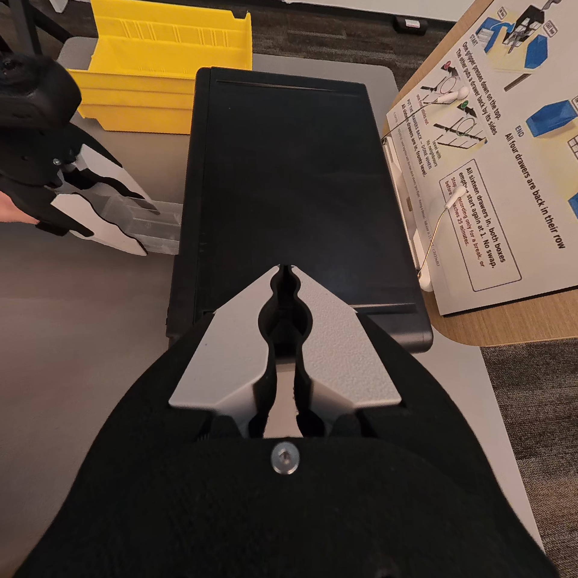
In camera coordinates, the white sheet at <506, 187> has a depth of 8.1 in.
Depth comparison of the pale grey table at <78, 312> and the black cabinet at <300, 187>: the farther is the pale grey table.
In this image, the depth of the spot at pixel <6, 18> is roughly 64.4 in.
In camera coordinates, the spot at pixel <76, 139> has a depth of 9.4 in.
